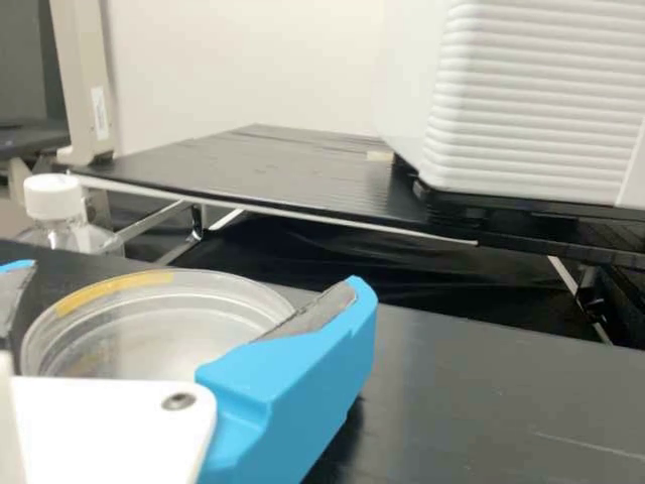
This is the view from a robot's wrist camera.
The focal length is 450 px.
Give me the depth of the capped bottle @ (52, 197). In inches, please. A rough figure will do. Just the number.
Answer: 14
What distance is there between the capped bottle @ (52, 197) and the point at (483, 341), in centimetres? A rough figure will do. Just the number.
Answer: 33
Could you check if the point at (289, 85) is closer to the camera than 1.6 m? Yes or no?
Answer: Yes.
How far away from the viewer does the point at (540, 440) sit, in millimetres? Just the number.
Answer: 161
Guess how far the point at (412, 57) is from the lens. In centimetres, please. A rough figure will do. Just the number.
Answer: 42
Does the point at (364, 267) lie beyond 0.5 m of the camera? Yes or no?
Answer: Yes.
